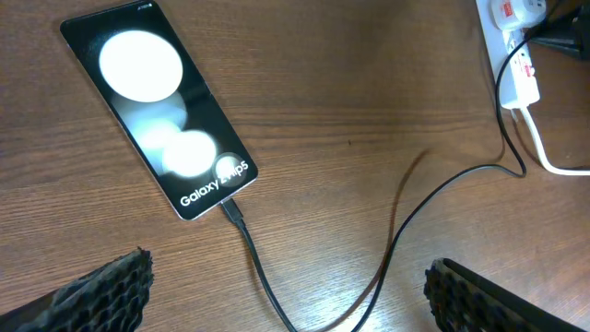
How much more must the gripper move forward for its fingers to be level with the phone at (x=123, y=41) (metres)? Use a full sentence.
The gripper's remaining advance to be level with the phone at (x=123, y=41) is 0.167m.

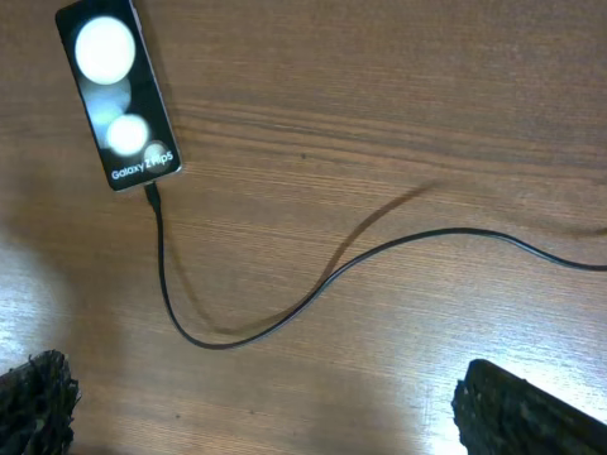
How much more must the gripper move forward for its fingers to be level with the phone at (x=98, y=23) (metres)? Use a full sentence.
The gripper's remaining advance to be level with the phone is 0.317m.

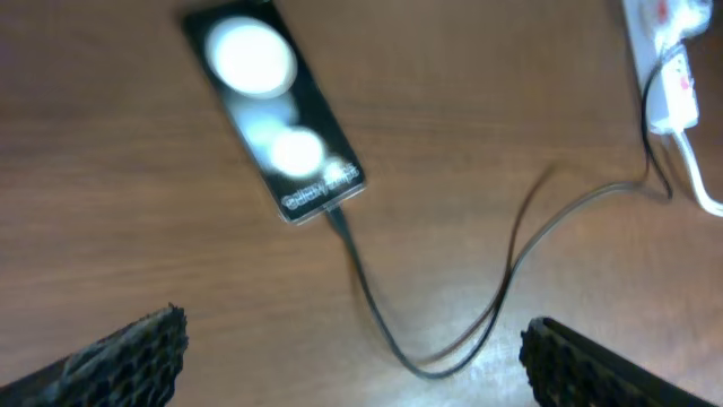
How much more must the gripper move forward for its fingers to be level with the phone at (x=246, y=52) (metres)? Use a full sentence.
The gripper's remaining advance to be level with the phone is 0.210m.

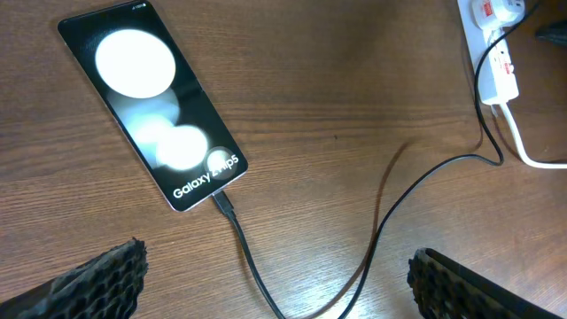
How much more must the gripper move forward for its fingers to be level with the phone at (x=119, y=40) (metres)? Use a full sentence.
The gripper's remaining advance to be level with the phone is 0.167m.

